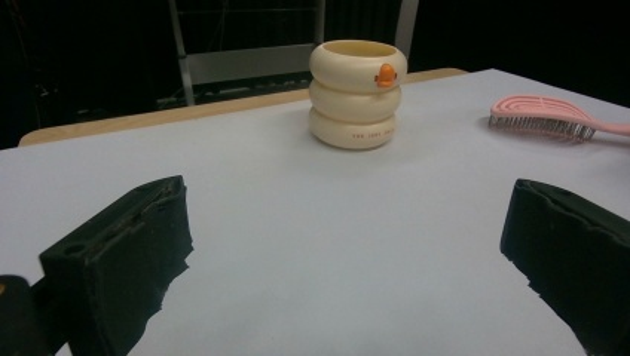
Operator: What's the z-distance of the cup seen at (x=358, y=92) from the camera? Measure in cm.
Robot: 32.0 centimetres.
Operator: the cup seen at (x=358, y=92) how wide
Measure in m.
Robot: 0.096 metres.
